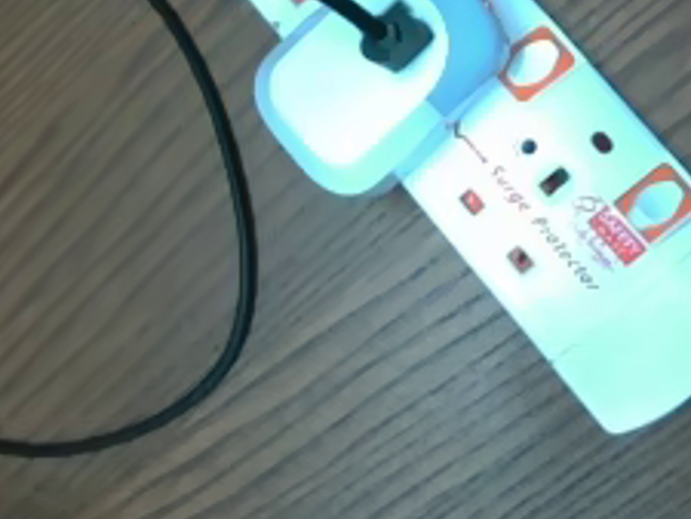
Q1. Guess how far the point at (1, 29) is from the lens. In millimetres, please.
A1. 373

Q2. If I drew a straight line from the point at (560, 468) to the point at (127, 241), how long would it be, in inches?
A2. 6.7

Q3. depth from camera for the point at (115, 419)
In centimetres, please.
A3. 36.2

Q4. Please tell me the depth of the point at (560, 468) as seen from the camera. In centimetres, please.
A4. 31.9

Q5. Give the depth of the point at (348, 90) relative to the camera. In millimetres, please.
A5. 274

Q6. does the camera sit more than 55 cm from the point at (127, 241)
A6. No.

